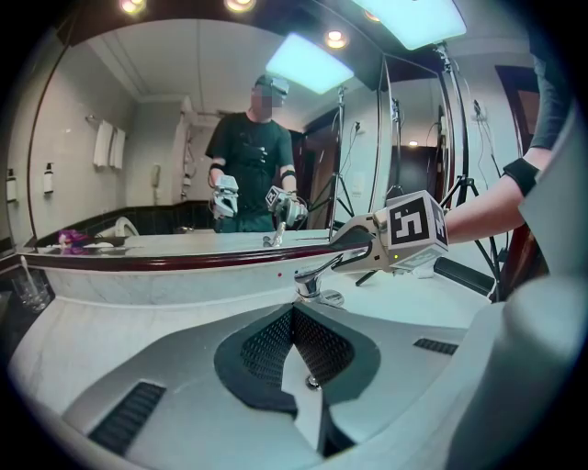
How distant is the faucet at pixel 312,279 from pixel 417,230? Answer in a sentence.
The real-world distance between pixel 417,230 and the faucet at pixel 312,279 is approximately 20.7 centimeters.

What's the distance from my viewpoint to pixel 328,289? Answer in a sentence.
Pixel 328,289 has a depth from the camera of 40.7 centimeters.

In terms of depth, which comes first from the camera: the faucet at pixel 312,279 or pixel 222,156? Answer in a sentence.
Comparing how far the faucet at pixel 312,279 and pixel 222,156 are from the camera, the nearer is the faucet at pixel 312,279.

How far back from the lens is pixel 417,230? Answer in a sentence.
The distance from the camera to pixel 417,230 is 12.4 centimeters.

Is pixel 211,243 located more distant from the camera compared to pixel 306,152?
no

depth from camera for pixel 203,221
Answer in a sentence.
From the lens, pixel 203,221 is about 194.2 centimeters away.

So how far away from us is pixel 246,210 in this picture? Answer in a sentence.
Pixel 246,210 sits 84.6 centimeters from the camera.

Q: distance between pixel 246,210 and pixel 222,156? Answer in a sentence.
distance from pixel 246,210 to pixel 222,156 is roughly 35.8 centimeters

